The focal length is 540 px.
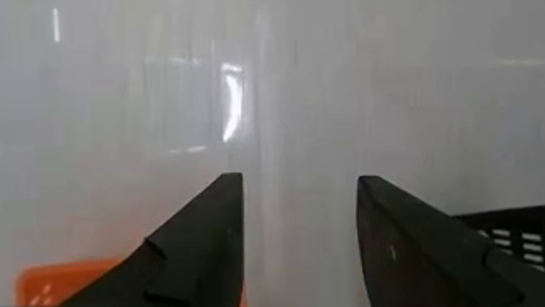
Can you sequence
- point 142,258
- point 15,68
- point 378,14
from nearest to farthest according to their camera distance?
point 142,258, point 15,68, point 378,14

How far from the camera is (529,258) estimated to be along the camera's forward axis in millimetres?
374

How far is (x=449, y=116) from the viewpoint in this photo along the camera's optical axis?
0.40 meters

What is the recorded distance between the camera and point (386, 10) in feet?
1.25

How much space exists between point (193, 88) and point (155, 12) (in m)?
0.05

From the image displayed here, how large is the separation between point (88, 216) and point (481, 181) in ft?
0.91

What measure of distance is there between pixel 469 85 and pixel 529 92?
54 millimetres

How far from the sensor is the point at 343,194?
373 mm

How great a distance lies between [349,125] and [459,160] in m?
0.09

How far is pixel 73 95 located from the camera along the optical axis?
0.32 meters

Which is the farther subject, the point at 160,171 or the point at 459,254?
the point at 160,171

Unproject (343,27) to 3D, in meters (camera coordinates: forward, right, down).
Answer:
(0.372, 0.049, -0.089)

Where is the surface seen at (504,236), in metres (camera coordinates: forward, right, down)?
(0.390, 0.163, 0.058)

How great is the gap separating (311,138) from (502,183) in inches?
6.15

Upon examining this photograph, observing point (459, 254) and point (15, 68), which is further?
point (15, 68)

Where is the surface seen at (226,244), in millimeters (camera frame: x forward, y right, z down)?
(78, -7, 13)

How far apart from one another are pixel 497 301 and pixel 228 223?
39mm

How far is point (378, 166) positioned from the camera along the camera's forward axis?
1.250 feet

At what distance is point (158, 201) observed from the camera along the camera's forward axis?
13.23 inches

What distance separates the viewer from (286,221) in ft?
1.18

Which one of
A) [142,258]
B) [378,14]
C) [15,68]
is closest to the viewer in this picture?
[142,258]

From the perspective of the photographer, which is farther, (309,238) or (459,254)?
(309,238)

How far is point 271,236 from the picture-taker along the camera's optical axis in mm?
358
